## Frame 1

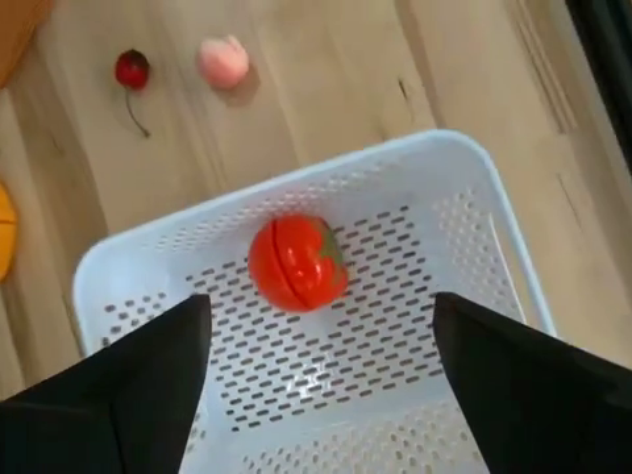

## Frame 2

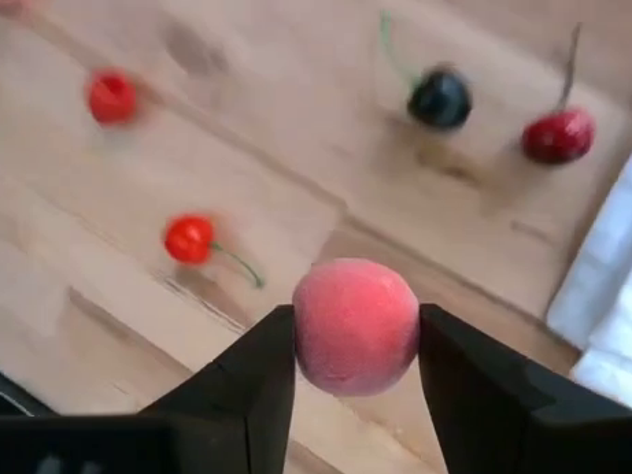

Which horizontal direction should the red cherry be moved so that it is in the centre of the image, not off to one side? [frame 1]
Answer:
right
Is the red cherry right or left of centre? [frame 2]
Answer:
left
